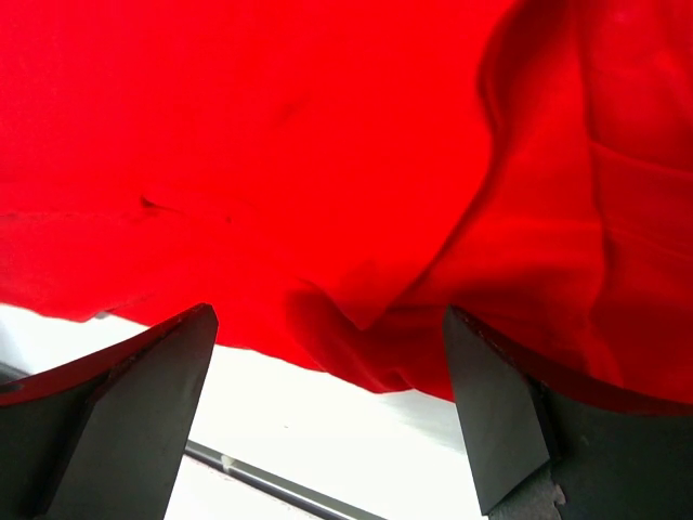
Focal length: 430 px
closer one (the surface at (x=86, y=63), the surface at (x=676, y=182)) - The surface at (x=676, y=182)
sensor-to-surface at (x=21, y=316) distance - 395mm
farther from camera (the surface at (x=96, y=221) vs the surface at (x=8, y=286)) - The surface at (x=8, y=286)
